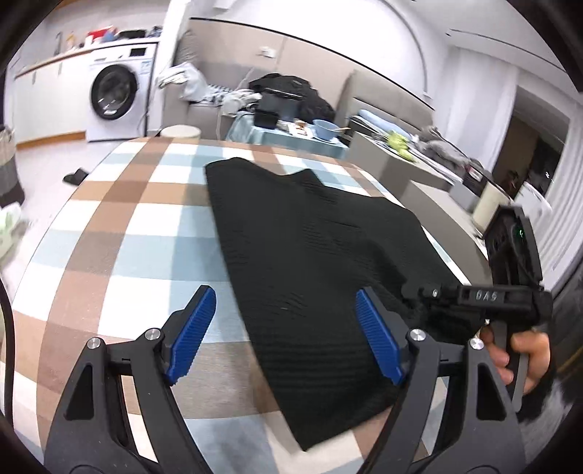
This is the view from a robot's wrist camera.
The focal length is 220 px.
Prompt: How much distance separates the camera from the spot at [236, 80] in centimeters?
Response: 224

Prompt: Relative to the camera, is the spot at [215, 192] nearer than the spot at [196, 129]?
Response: yes

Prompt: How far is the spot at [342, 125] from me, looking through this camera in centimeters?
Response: 312

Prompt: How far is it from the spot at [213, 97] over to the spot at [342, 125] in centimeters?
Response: 214

